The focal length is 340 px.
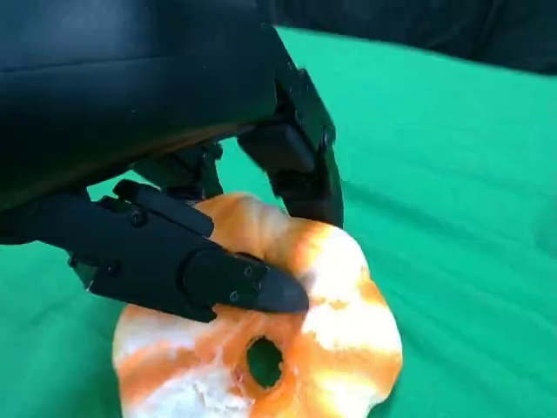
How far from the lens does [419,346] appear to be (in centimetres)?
14.7

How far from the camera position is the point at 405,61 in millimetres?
446

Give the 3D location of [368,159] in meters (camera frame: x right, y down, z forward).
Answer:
(0.065, -0.039, 0.261)

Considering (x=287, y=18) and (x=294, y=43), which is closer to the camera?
(x=294, y=43)

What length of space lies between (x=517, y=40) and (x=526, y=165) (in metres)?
0.693

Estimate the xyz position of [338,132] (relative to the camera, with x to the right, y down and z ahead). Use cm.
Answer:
(4.7, -6.7, 29.4)

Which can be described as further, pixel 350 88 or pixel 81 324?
pixel 350 88

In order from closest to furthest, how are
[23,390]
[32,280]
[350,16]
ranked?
[23,390], [32,280], [350,16]

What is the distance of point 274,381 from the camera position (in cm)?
13.8

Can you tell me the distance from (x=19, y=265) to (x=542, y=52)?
98.1cm

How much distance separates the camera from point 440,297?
0.167 metres

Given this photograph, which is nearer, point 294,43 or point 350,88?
point 350,88

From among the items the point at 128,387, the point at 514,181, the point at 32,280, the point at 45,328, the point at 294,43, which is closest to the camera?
the point at 128,387

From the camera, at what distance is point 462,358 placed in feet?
0.470

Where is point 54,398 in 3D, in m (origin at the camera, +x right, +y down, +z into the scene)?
(-0.093, 0.077, 0.138)

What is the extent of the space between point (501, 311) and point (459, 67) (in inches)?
14.67

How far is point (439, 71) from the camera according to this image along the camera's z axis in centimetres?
41.7

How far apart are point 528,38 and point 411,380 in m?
0.896

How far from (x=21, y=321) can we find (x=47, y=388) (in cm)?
4.1

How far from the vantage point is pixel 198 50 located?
0.070 metres

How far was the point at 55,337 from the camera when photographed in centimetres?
15.6

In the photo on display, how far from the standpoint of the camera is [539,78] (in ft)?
1.314

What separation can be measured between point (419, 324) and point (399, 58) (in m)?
0.402
